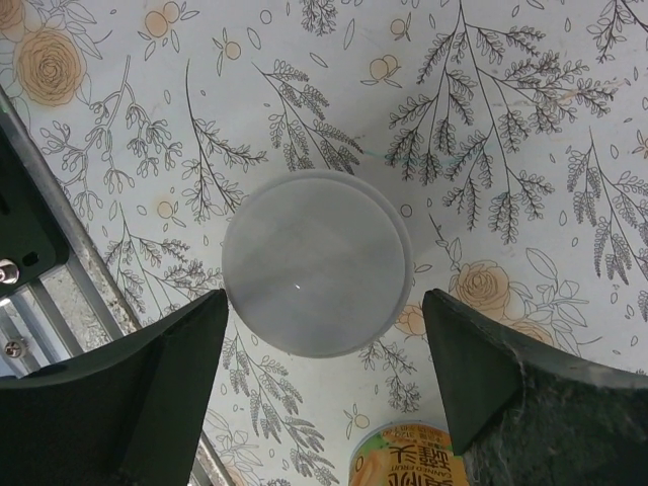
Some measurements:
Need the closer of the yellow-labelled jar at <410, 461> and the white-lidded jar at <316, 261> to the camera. The white-lidded jar.
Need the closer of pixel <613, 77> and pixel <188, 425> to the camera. Pixel <188, 425>.
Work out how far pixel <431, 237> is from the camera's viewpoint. ~20.0 centimetres.
